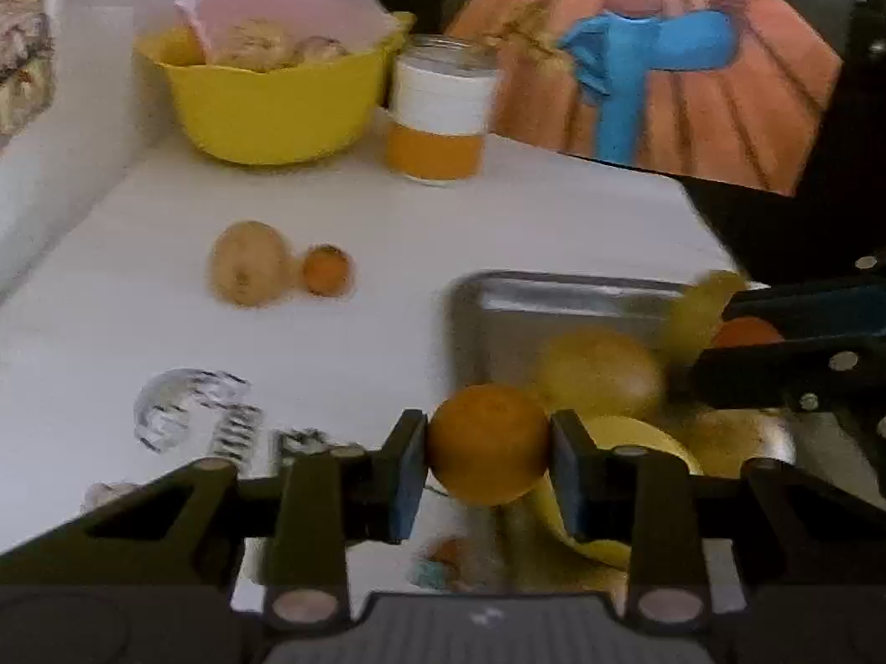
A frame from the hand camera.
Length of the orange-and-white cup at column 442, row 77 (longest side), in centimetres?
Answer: 11.3 centimetres.
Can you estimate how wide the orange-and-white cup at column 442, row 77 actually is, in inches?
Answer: 3.0 inches.
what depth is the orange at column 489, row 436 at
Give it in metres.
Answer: 0.142 metres.
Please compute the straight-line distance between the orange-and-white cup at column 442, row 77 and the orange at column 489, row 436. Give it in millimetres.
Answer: 347 millimetres.
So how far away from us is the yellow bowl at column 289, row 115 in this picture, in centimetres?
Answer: 41.0 centimetres.
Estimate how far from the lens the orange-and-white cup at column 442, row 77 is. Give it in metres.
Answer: 0.437 metres.
